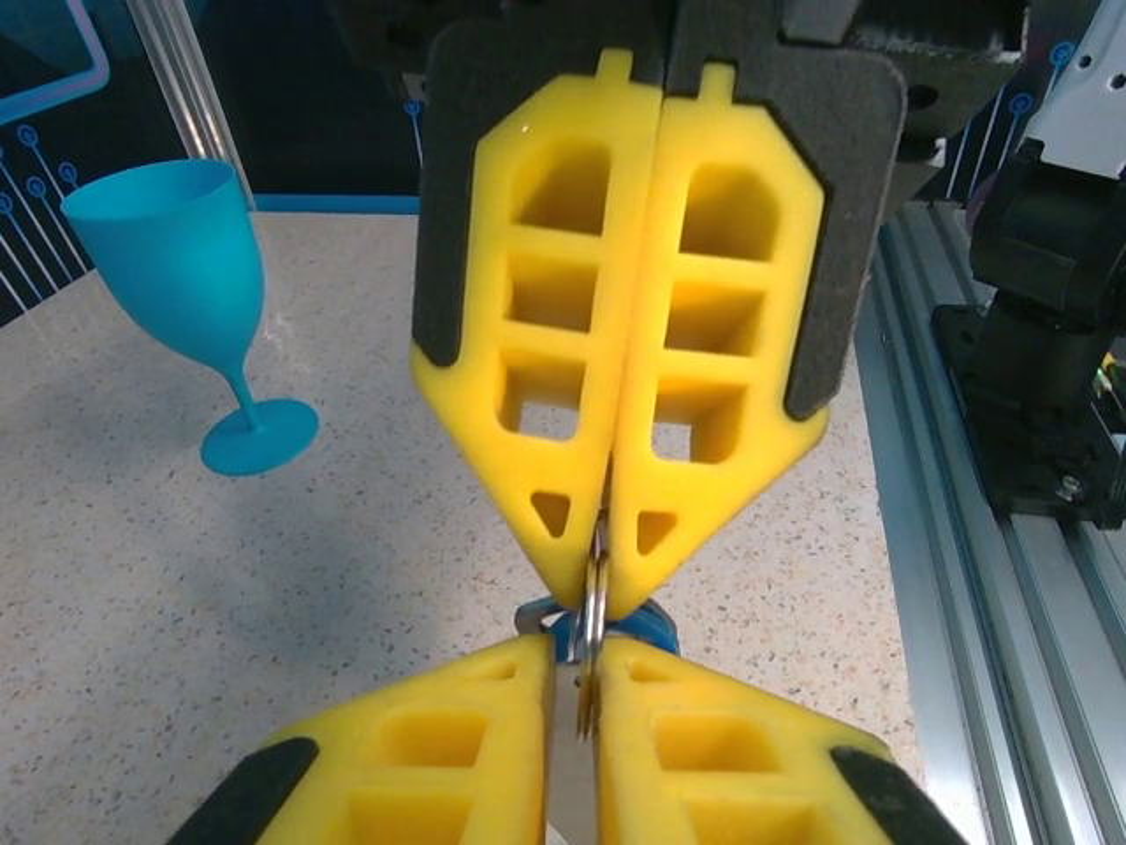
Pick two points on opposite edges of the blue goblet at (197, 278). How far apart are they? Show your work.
Actual size: about 18.2 cm
Endpoints: (136, 168), (296, 454)
Size in pixels = sqrt((296 - 136)^2 + (454 - 168)^2) = 328 px
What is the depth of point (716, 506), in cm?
8.2
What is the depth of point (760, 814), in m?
0.06
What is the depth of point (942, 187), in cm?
63.9
